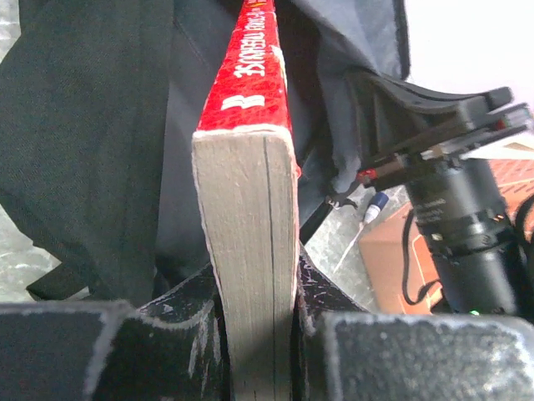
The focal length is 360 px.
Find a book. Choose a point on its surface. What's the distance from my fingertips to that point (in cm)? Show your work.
Where the fingertips would meet: pixel (268, 245), depth ~ 14.9 cm
Book: pixel (246, 170), depth ~ 6.5 cm
Forward = object depth - fingertip depth = 6.5 - 14.9 = -8.4 cm
Right of the fingertips ~ -0.1 cm
Down from the fingertips ~ -2.3 cm
Total distance = sqrt(forward**2 + right**2 + down**2) = sqrt((-8.4)**2 + (-0.1)**2 + (-2.3)**2) = 8.7 cm
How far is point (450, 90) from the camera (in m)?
0.614
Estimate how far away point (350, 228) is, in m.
0.507
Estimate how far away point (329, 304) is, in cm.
8.1
